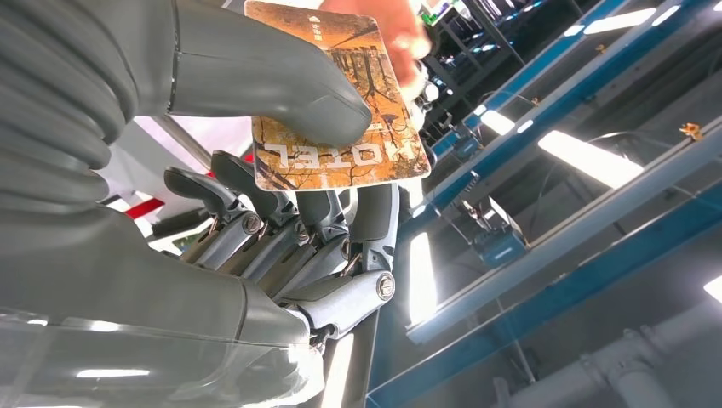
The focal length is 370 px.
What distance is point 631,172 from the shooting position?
80.09 inches

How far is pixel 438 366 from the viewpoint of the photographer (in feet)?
8.002

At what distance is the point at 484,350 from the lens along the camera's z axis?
2308 millimetres

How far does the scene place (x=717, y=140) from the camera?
1.755m

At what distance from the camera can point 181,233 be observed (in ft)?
4.253

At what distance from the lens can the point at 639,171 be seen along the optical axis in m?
1.983

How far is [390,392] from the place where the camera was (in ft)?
8.499

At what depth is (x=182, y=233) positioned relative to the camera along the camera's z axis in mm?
1295

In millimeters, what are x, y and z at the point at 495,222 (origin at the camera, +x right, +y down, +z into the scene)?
(775, 77, 2100)

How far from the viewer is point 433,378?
2459 millimetres
